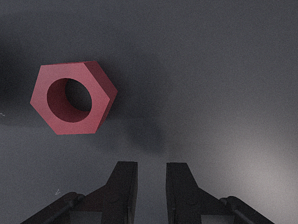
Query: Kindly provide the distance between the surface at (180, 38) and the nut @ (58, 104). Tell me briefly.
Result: It's about 6.7 centimetres.
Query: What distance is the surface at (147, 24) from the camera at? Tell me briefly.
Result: Somewhere near 8.8 centimetres.
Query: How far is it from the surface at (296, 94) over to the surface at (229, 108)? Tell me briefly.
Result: Roughly 3.3 centimetres in a straight line.
